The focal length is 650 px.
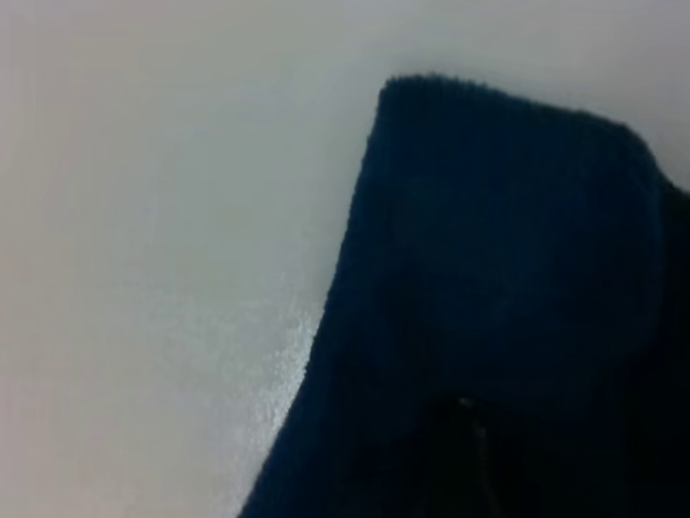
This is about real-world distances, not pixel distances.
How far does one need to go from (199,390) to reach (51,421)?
30mm

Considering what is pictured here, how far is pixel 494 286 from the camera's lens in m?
0.121

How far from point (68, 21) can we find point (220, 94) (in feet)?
0.117

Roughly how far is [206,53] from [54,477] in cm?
9.3

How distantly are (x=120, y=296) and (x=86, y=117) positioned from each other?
3.8 cm

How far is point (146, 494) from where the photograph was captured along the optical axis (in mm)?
133

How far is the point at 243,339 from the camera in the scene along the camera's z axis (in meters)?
0.136

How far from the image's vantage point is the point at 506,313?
0.120 metres

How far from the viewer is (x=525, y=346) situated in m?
0.120

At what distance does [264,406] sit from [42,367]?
0.046 m

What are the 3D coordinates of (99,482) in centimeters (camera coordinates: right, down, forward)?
(-4.8, 4.4, 13.3)

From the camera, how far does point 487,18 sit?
0.141 meters

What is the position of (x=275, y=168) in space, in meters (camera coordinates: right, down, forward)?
(-0.013, -0.020, 0.139)

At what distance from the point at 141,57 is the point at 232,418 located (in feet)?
0.256

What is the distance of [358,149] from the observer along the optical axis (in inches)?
5.51

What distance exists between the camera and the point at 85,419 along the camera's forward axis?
0.134 m

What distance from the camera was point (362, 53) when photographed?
0.141 metres

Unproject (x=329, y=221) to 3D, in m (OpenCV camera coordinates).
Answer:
(-0.002, -0.009, 0.138)
